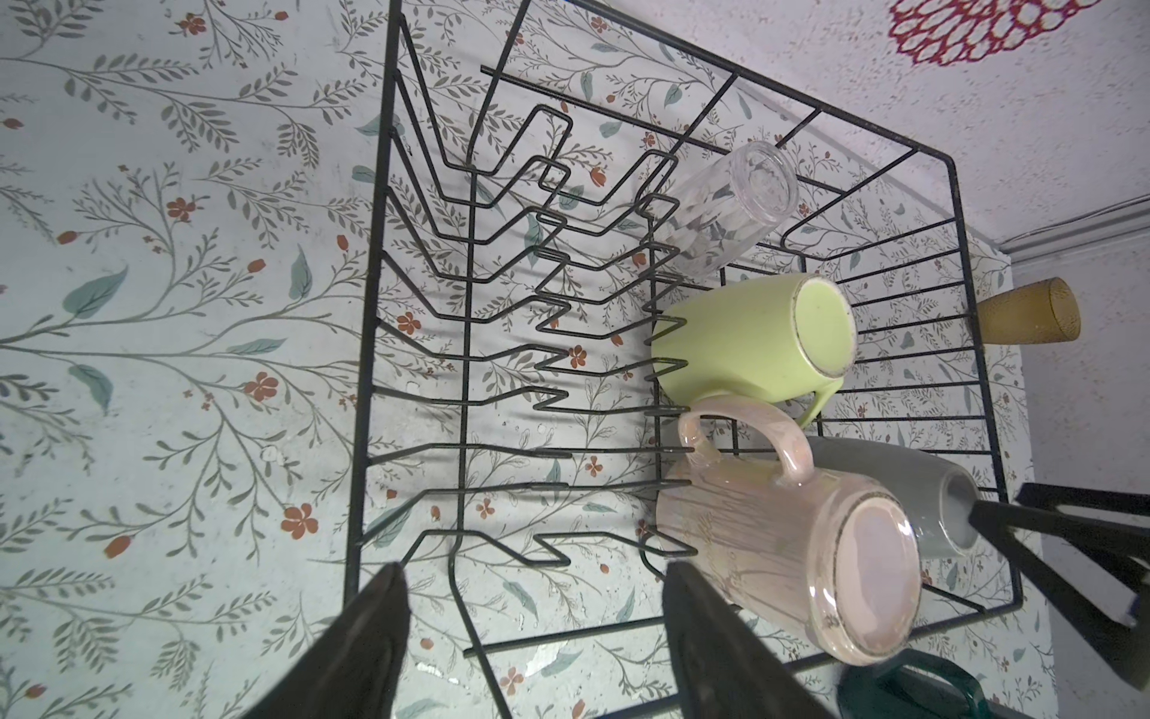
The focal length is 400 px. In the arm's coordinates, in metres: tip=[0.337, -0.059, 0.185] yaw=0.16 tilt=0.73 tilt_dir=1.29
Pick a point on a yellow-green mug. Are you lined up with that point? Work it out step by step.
Yellow-green mug: pixel (764, 340)
Spot straight below the gripper: (440, 495)
Error right in the image ≈ 0.165 m
Error up in the image ≈ 0.082 m
Image right, in the arm's axes = (cos(yaw), sin(yaw)) = (cos(0.16), sin(0.16)) = (0.987, 0.159)
Image up, in the arm's axes = (-sin(yaw), cos(yaw)) = (-0.159, 0.987)
Move = error right × image right + error up × image up = 0.165 × (0.987, 0.159) + 0.082 × (-0.159, 0.987) = (0.150, 0.107) m
New position = tip + move = (0.337, -0.059) + (0.150, 0.107) = (0.487, 0.048) m
Distance to move = √(0.150² + 0.107²) = 0.184 m
Lined up (within 0.02 m)? 0.184 ≥ 0.02, so no
